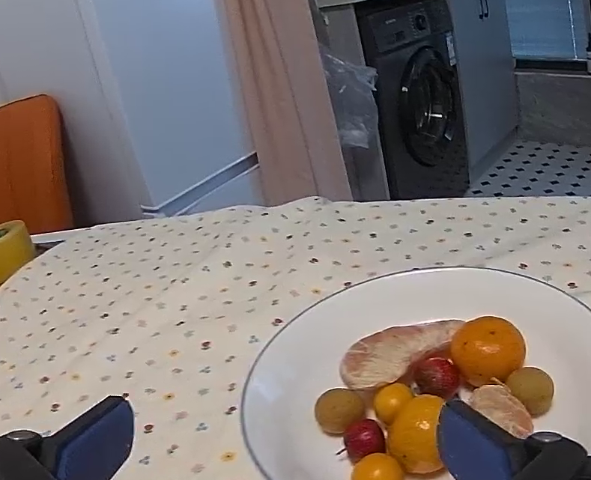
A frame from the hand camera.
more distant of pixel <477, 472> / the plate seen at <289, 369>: plate seen at <289, 369>
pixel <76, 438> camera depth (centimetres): 10
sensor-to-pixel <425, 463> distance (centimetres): 24
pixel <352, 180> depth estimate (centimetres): 165
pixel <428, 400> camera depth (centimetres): 26
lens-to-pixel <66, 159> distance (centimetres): 124
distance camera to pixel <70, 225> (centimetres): 114
